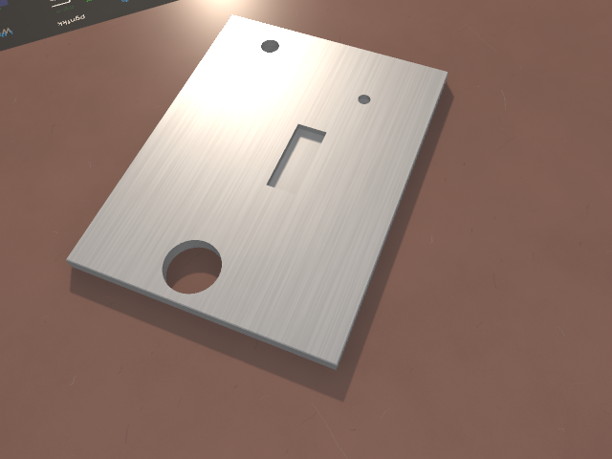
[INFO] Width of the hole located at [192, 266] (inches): 1.2
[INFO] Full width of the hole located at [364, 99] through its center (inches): 0.3
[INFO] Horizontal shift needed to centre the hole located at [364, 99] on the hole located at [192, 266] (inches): 5.7
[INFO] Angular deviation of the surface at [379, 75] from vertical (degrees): 90
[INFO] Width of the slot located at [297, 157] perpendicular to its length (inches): 0.7
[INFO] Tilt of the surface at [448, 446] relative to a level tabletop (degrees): 0
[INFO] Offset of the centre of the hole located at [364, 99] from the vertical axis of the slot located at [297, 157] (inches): 2.3
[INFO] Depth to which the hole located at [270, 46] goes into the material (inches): 0.2
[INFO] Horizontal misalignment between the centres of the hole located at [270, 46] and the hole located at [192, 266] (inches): 6.3
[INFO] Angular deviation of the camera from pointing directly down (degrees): 29
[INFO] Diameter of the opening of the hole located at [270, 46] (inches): 0.5
